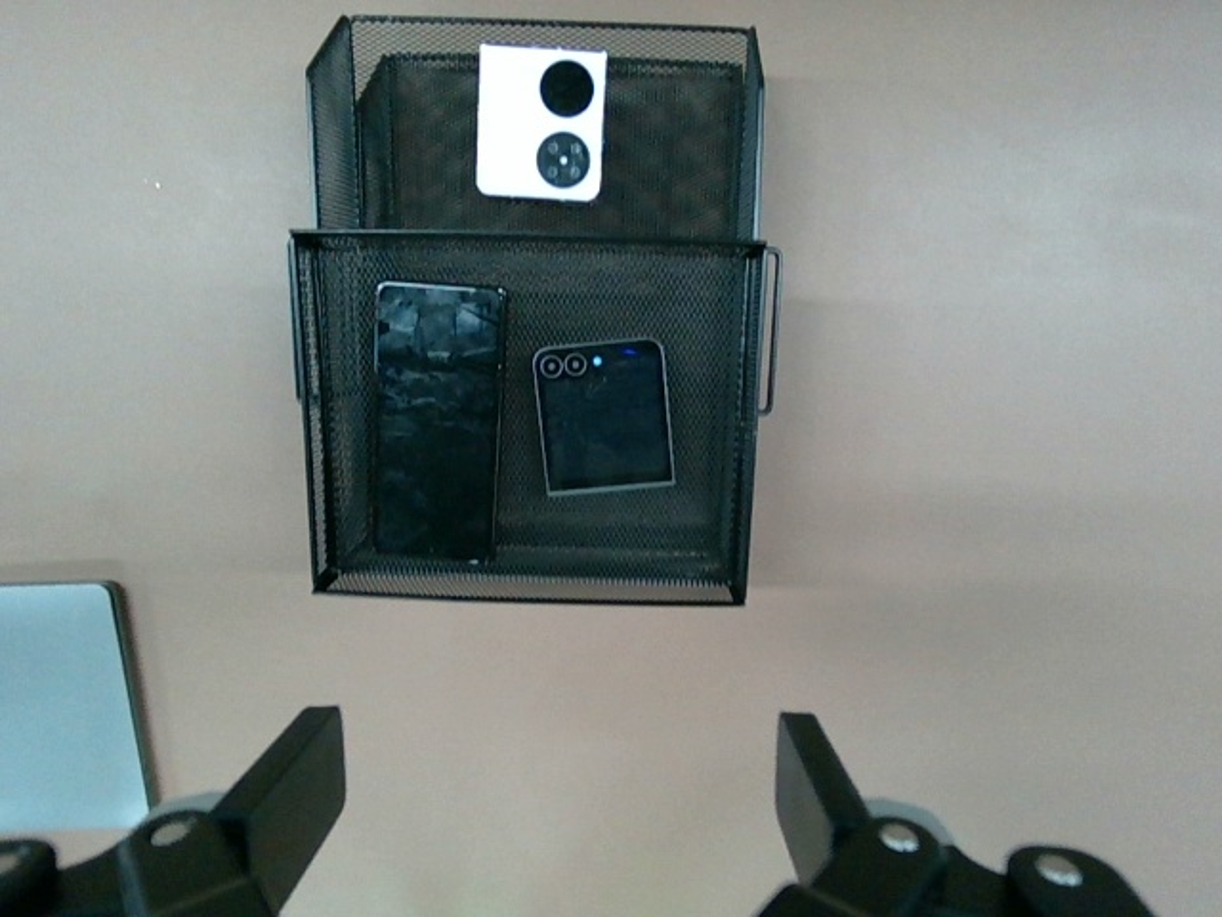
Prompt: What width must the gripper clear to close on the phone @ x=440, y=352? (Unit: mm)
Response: 70mm

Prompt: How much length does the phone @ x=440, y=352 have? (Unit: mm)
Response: 155mm

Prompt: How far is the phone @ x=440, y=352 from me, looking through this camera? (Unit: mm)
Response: 405mm

